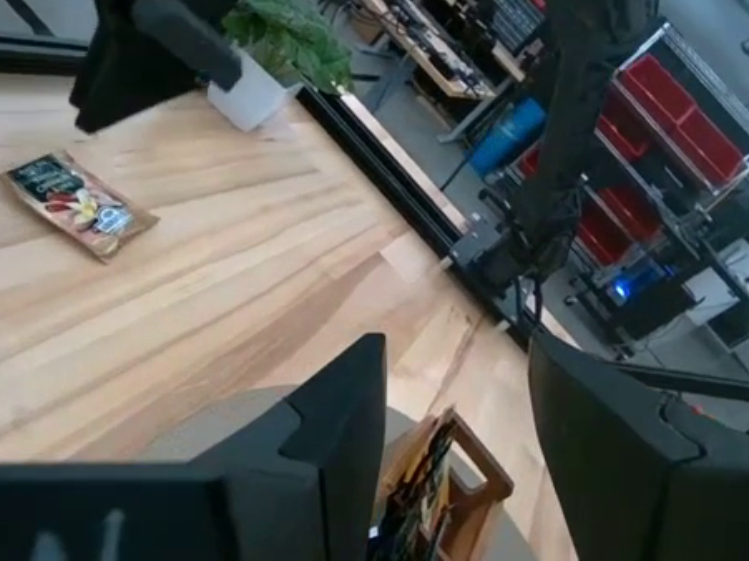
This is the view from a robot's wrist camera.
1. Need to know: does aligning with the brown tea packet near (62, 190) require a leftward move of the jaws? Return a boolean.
true
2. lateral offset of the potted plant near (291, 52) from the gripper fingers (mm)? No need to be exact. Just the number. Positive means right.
-120
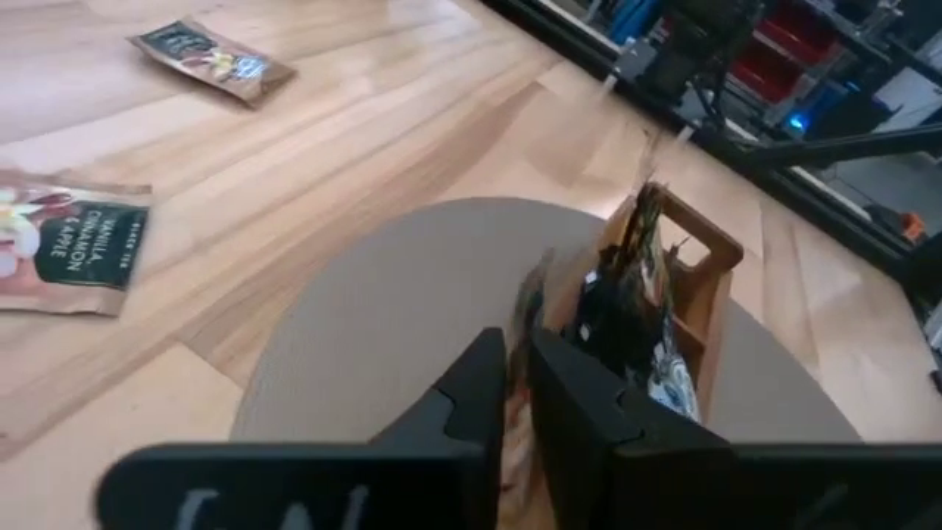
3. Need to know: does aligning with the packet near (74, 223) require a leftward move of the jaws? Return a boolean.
true
